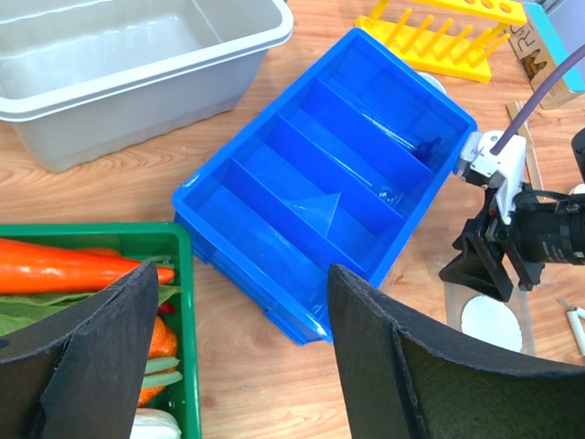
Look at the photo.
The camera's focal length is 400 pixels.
Horizontal side of the blue bin seen at (307, 198) where the fingertips appear: left
Carrying the green crate seen at (143, 240) to the blue bin seen at (307, 198) means a horizontal move to the right in the frame.
